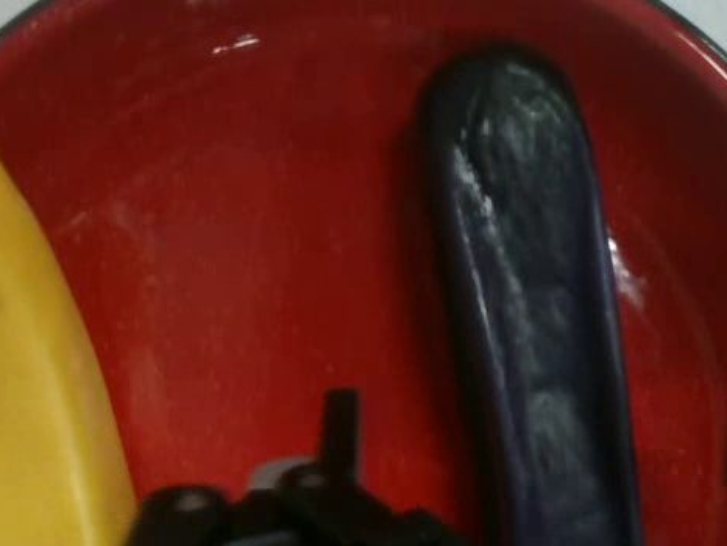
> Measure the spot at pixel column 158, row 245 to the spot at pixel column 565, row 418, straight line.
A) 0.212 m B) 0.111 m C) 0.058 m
B
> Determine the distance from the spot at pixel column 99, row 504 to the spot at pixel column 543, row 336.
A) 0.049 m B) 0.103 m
B
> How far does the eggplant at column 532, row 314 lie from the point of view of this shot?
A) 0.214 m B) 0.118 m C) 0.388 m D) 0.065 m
A
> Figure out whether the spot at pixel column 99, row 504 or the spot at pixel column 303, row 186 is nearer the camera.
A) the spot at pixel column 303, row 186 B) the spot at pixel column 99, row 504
B
